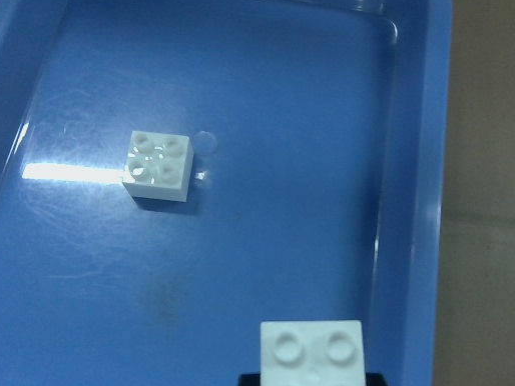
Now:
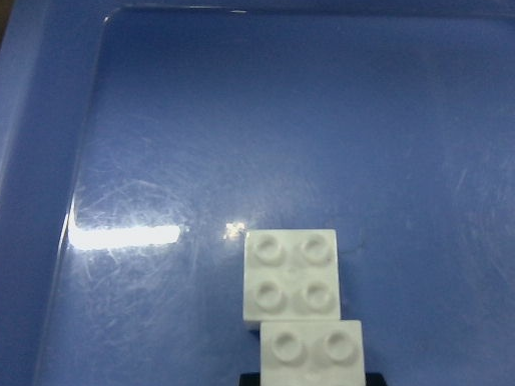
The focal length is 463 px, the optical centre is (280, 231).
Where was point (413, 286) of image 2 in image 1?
[242, 182]
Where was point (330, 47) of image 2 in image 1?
[229, 17]
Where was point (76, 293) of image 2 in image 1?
[27, 156]
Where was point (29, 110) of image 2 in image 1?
[10, 32]
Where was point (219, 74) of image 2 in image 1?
[148, 26]
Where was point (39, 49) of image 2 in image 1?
out of view
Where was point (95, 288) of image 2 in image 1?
[39, 154]
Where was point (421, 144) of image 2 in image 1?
[274, 93]
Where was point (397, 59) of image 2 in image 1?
[274, 32]
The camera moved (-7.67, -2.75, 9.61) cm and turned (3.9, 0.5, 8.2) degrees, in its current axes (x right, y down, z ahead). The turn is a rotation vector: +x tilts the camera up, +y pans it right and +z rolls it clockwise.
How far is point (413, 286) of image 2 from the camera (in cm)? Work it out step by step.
Same point in image 1: (242, 182)
Lens distortion: small
Without the rotation = (242, 182) rotated by (-3.9, -0.5, -8.2) degrees = (234, 220)
Shift in x = 234 - 413 = -179 px
Pixels from centre = 234 - 280 = -46 px
Depth = (focal length * move right - pixels from centre * move ahead) / shift = (463 * (-7.67) - (-46) * 9.61) / (-179) = (-3551.21 - (-442.06)) / (-179) = -3109.15 / (-179) = 17.4 cm
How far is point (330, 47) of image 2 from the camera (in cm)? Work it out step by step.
Same point in image 1: (229, 17)
Lens distortion: small
Without the rotation = (229, 17) rotated by (-3.9, -0.5, -8.2) degrees = (199, 63)
Shift in x = 199 - 330 = -131 px
Pixels from centre = 199 - 280 = -81 px
Depth = (focal length * move right - pixels from centre * move ahead) / shift = (463 * (-7.67) - (-81) * 9.61) / (-131) = (-3551.21 - (-778.41)) / (-131) = -2772.8 / (-131) = 21.2 cm
